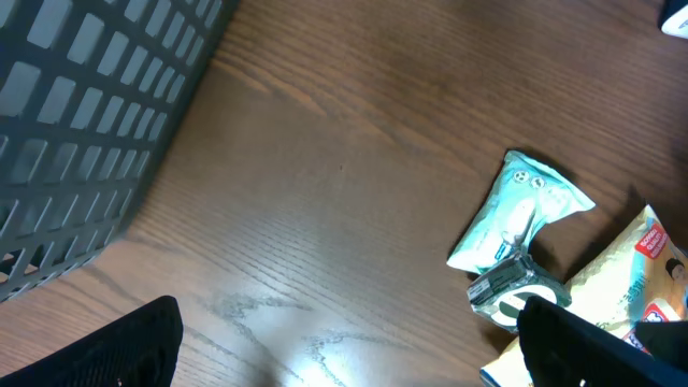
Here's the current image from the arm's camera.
Along the approach axis only, how far from the fingertips to the large orange snack bag @ (x=629, y=286)? 156 millimeters
How far must the fingertips go to be at the teal packet @ (x=533, y=198)? 275 millimeters
How far must the arm move sideways so the gripper is aligned with the large orange snack bag @ (x=629, y=286)? right by 238 millimeters
